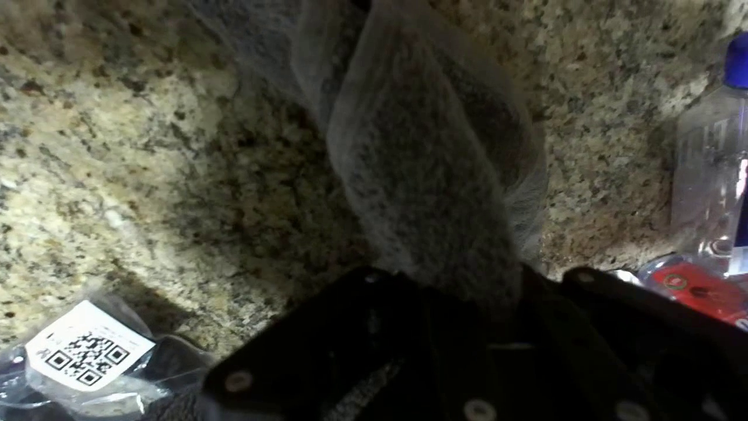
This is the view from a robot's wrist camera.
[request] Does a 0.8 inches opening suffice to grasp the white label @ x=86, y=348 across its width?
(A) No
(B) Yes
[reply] A
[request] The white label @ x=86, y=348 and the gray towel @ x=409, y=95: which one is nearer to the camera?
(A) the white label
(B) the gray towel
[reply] B
